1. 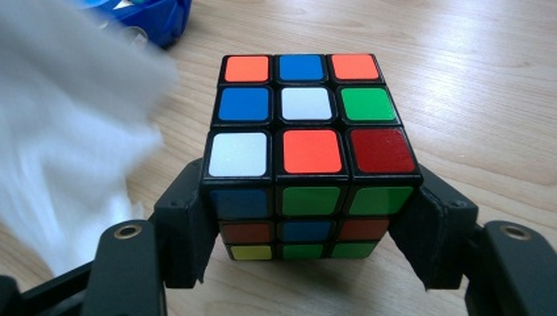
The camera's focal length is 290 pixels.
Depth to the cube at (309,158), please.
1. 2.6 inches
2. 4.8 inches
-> 1.
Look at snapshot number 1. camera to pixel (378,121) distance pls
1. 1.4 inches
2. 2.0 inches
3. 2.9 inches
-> 3.
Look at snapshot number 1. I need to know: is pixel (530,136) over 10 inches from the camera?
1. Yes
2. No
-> 2.
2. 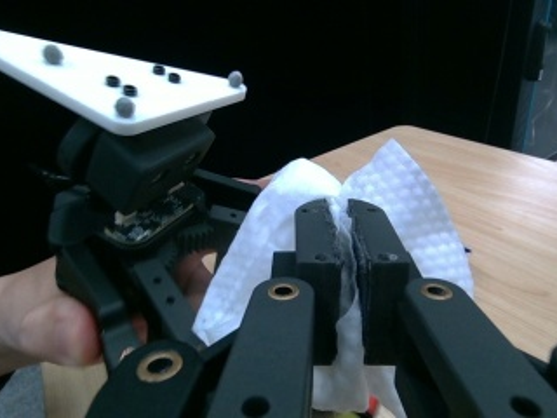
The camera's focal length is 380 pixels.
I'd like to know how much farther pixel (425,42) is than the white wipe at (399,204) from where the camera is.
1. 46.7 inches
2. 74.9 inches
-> 1.
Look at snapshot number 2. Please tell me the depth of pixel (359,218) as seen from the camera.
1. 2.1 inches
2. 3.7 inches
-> 2.
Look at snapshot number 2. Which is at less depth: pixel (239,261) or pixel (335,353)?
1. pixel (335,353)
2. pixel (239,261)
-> 1.
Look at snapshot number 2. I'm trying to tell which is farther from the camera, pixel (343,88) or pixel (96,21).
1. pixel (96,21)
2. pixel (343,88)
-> 2.
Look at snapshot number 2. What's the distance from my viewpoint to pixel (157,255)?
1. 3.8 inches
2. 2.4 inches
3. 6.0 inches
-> 3.
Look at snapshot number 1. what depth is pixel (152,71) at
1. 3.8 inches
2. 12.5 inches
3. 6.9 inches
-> 3.
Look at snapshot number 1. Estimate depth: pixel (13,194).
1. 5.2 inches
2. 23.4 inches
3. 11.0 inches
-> 1.
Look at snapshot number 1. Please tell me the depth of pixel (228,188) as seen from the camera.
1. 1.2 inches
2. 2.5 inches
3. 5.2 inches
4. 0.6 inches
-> 2.
